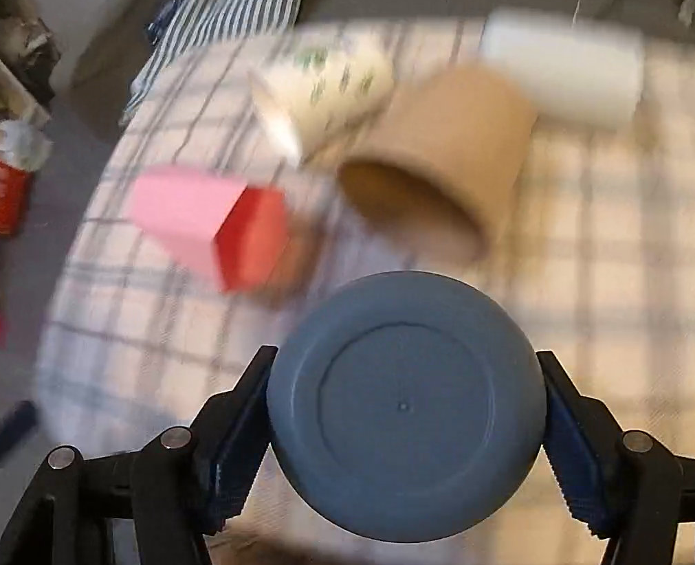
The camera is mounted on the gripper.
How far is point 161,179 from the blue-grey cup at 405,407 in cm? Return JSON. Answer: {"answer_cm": 21.5}
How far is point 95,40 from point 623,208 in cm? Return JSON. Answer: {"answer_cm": 87.2}
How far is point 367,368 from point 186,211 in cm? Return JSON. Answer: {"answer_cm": 16.6}
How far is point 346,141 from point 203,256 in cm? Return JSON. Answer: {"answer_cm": 13.0}
